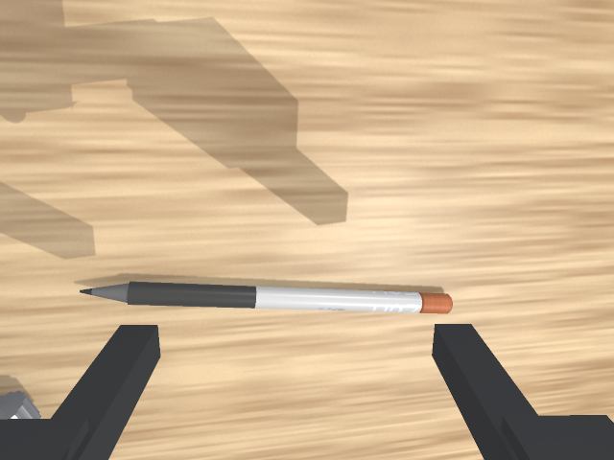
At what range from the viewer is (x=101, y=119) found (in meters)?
0.150

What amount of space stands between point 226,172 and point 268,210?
2.0 centimetres

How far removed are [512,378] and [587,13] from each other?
0.508 feet

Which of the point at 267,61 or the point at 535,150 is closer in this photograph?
the point at 267,61

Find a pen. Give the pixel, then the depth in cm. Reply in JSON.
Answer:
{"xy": [272, 297], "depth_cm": 17.5}

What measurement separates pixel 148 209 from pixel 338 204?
0.219 ft

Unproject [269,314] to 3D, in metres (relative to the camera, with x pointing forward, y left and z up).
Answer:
(0.186, 0.015, -0.033)

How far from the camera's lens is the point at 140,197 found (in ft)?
0.527

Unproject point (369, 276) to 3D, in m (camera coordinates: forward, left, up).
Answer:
(0.188, -0.025, -0.018)

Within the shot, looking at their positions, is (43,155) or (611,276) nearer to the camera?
(43,155)

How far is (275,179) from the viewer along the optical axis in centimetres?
16.7

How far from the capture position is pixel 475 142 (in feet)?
0.580

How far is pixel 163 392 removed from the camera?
0.189m

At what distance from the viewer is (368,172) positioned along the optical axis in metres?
0.173

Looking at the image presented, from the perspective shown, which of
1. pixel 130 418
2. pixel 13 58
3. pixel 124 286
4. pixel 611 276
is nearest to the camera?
pixel 13 58

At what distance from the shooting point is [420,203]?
0.595 feet

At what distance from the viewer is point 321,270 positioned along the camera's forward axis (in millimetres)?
183

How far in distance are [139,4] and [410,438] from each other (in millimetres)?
208
